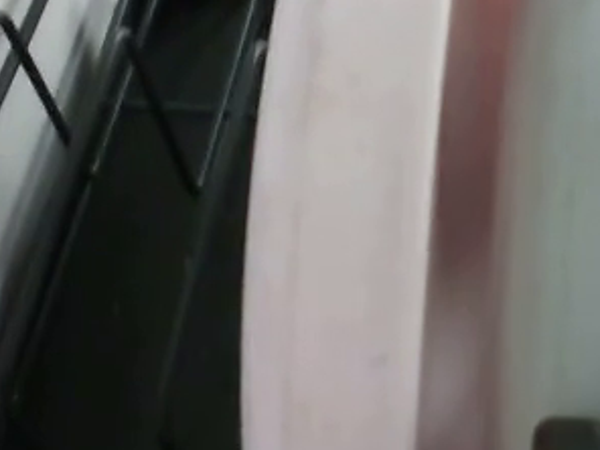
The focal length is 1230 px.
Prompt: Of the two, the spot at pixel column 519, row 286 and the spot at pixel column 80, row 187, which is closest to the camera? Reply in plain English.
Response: The spot at pixel column 519, row 286, by the look of it.

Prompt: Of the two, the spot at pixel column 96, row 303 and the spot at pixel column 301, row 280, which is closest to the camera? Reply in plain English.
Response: The spot at pixel column 301, row 280, by the look of it.

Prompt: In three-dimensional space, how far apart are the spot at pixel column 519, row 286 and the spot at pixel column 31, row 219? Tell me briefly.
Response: approx 22.8 cm

